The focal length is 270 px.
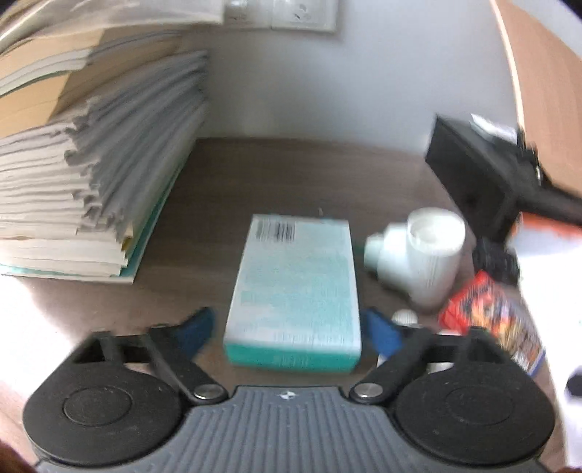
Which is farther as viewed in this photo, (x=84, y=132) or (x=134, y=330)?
(x=134, y=330)

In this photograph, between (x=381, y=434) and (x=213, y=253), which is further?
(x=213, y=253)

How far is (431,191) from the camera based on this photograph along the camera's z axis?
29.2 centimetres

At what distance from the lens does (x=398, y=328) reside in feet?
0.33

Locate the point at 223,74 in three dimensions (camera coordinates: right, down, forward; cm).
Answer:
(-9.3, -24.1, 31.2)

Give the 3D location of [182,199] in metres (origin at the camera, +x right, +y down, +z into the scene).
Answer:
(-0.108, -0.049, 0.254)

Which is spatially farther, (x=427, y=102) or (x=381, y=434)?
(x=427, y=102)

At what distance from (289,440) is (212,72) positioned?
1.321 feet

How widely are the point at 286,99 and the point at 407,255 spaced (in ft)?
0.96

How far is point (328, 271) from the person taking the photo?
0.519 feet

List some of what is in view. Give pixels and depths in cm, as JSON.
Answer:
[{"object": "brown desk", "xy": [291, 170], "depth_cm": 30.3}, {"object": "red-and-blue card pack", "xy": [491, 320], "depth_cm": 14.6}]

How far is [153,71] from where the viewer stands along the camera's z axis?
152 mm

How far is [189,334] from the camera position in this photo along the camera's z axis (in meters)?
0.10

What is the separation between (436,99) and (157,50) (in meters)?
0.36

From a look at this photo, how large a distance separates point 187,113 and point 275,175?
0.13m

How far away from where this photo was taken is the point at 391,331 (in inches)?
3.93

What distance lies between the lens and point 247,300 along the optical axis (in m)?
0.14

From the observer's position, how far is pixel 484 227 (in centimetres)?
22.1
